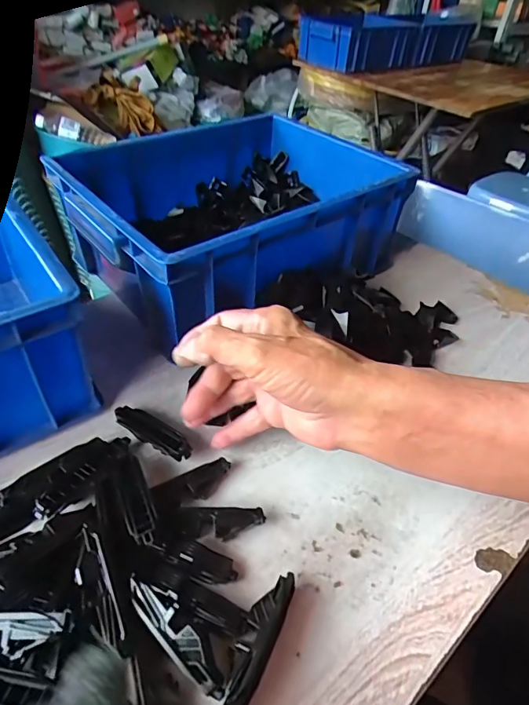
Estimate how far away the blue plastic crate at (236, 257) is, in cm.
52.9
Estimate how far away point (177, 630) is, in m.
0.251
